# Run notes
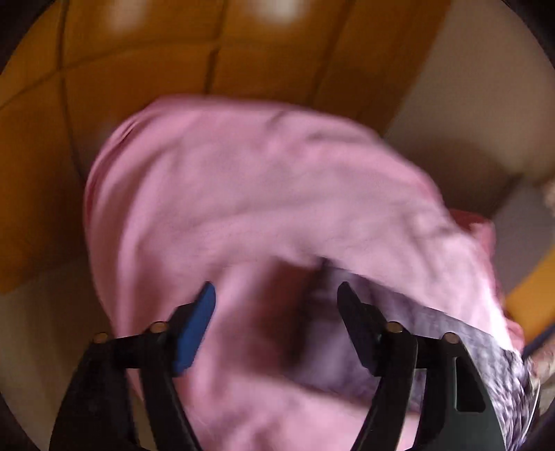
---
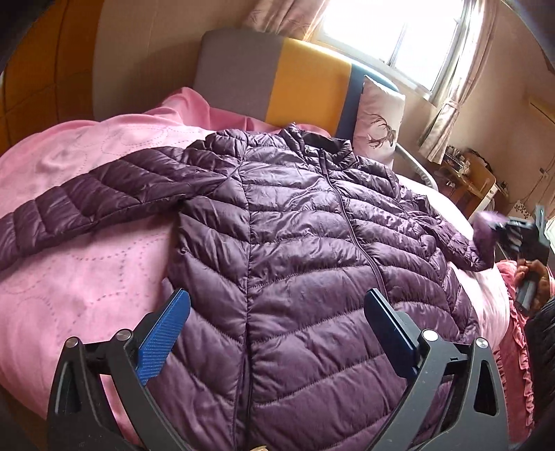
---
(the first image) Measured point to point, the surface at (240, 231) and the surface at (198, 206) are 53 millimetres apart.
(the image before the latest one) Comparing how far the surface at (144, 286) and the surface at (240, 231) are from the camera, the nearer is the surface at (144, 286).
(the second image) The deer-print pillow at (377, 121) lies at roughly 889 millimetres from the camera.
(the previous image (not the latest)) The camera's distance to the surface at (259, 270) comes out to 192 millimetres.
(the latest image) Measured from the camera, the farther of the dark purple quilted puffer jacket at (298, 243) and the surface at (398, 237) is the surface at (398, 237).
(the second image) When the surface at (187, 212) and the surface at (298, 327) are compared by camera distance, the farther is the surface at (187, 212).
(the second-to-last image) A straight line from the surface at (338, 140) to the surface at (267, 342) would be 343 millimetres long.
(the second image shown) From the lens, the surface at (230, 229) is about 216 millimetres away.
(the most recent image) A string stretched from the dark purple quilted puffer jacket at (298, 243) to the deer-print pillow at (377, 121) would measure 1001 millimetres.
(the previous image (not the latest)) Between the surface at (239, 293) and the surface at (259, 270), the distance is 29 millimetres.
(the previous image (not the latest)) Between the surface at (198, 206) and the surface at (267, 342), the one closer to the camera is the surface at (267, 342).
